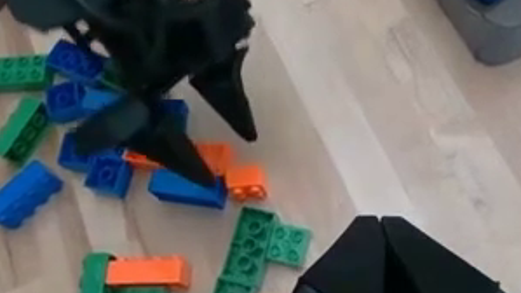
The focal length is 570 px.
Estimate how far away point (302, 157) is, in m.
0.534
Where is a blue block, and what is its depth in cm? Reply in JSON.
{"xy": [32, 187], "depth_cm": 51.2}
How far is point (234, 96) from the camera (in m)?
0.469
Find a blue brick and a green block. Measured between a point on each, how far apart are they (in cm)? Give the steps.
Blue brick: at (213, 201), depth ~ 50.1 cm
Green block: at (20, 136), depth ~ 53.4 cm
Difference in the image plane ~ 19.9 cm
Depth difference = 53.4 - 50.1 = 3.3 cm
Total distance = sqrt(difference in the image plane**2 + depth difference**2) = sqrt(19.9**2 + 3.3**2) = 20.2 cm
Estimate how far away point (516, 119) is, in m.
0.532
